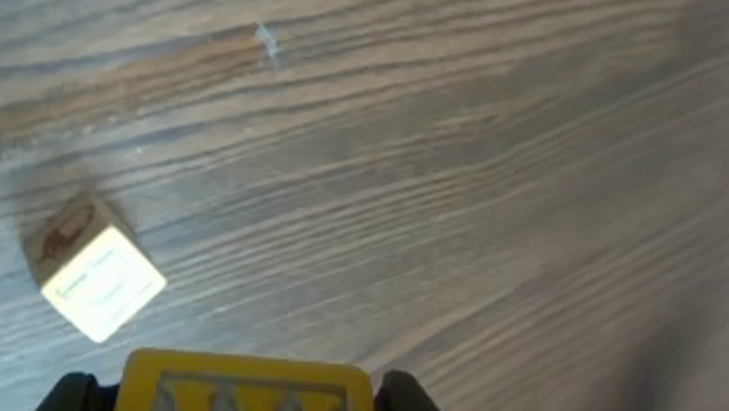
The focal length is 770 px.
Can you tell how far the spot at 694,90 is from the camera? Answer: 0.396 meters
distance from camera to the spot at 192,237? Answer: 0.275 meters
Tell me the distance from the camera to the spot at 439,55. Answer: 0.304 meters
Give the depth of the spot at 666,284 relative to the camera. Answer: 0.448 meters
